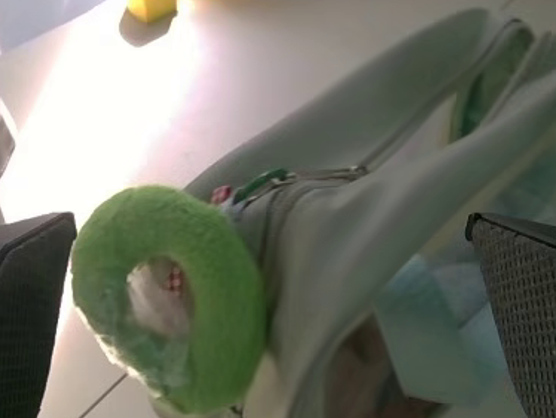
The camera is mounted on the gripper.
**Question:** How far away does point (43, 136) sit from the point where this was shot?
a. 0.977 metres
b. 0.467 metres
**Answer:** b

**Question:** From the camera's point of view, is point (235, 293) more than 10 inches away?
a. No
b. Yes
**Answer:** a

